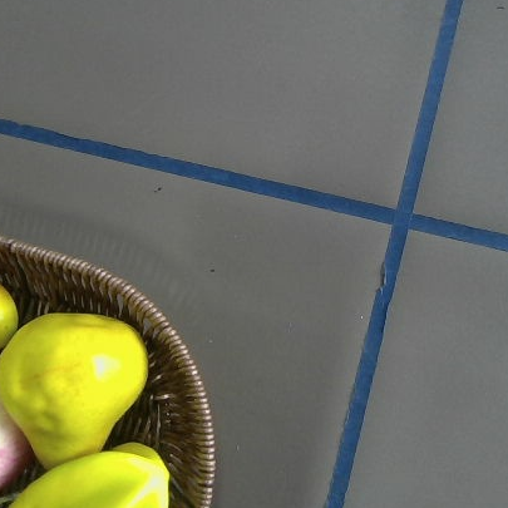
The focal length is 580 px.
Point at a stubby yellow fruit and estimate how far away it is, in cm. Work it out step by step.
Position in the image: (72, 368)
Edge pixels: (38, 317), (110, 431)
Size in pixels = sqrt((110 - 38)^2 + (431 - 317)^2) = 135 px
Physical size: about 7.3 cm
Depth = focal length * physical size / size in pixels = 580 * 7.3 / 135 = 31.4 cm
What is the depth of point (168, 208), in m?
0.379
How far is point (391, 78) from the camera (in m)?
0.372
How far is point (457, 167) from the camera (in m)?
0.361
